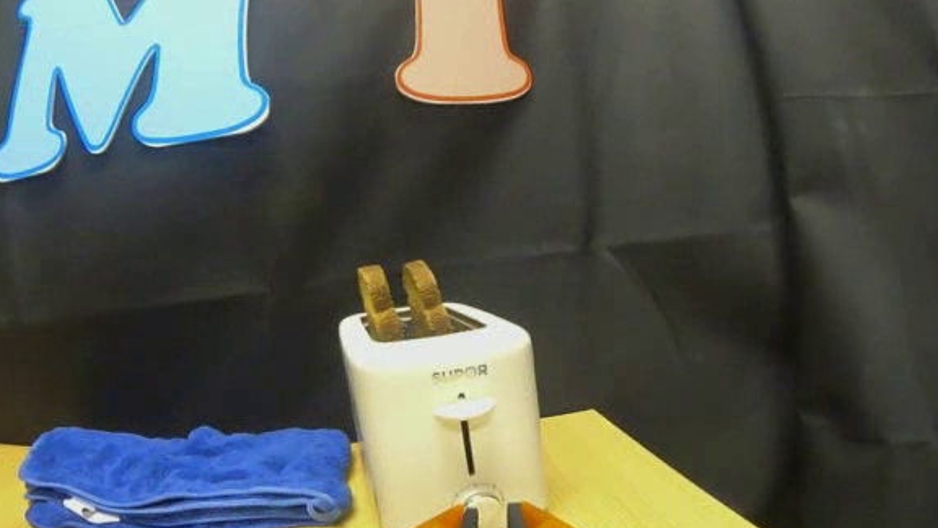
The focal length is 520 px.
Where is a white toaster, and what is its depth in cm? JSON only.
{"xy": [443, 388], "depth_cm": 31.1}
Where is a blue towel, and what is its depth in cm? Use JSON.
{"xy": [204, 486], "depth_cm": 35.1}
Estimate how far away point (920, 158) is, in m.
0.349
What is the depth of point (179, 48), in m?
0.432
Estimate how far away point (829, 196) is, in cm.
43.0
